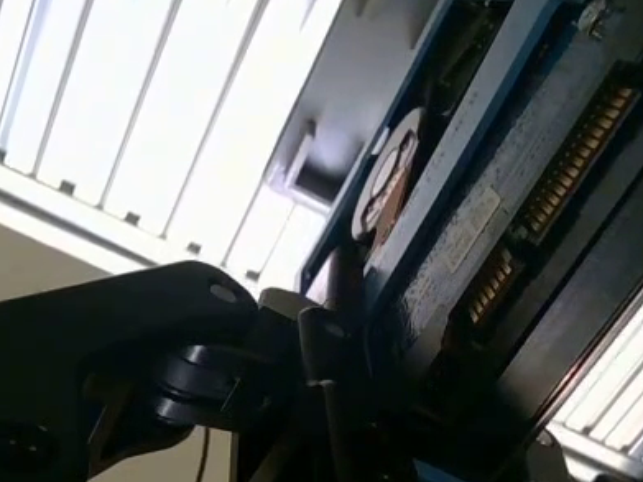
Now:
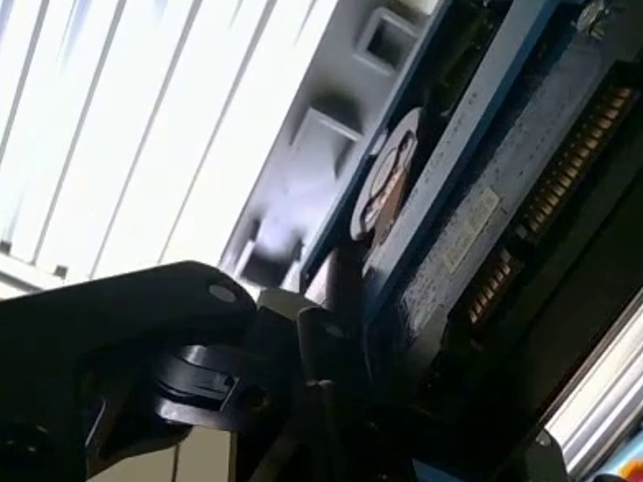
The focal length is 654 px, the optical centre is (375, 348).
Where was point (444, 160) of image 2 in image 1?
moved
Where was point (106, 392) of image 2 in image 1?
on the gripper
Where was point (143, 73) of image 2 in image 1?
out of view
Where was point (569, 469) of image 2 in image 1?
out of view
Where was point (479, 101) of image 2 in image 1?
moved
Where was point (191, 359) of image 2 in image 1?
moved
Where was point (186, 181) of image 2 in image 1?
[223, 73]
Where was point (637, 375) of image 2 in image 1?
out of view
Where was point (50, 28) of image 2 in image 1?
out of view
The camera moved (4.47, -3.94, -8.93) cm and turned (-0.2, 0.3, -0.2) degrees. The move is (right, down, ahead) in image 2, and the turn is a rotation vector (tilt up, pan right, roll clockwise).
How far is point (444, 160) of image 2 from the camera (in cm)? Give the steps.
In image 1: it moved, so can't triangulate
Depth by eye ≈ 13.4 cm
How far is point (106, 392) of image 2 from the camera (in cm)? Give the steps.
In image 1: it moves with the camera, so can't triangulate
Depth by eye ≈ 9.2 cm
